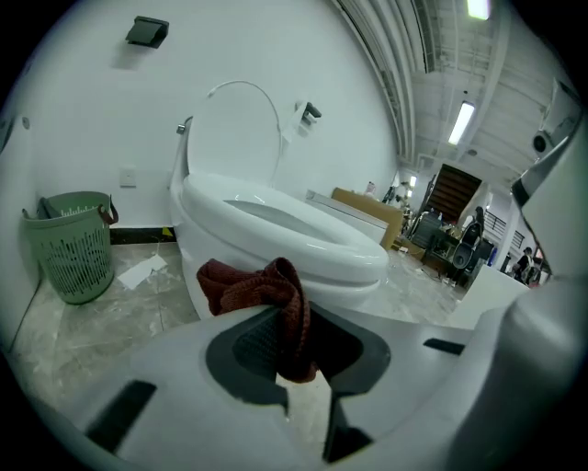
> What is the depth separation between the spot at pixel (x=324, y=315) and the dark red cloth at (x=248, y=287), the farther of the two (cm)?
~2.0 cm.
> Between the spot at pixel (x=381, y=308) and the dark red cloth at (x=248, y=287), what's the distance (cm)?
~98.3 cm.
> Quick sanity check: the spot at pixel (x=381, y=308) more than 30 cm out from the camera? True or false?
True.
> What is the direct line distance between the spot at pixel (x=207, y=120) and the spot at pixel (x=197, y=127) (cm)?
~4.4 cm.
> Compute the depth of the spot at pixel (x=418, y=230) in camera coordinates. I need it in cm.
~299.5 cm.
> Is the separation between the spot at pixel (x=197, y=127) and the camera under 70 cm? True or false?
True.
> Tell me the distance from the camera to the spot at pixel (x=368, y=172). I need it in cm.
~217.2 cm.
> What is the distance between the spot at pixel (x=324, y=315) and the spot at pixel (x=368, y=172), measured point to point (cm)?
~272.7 cm.
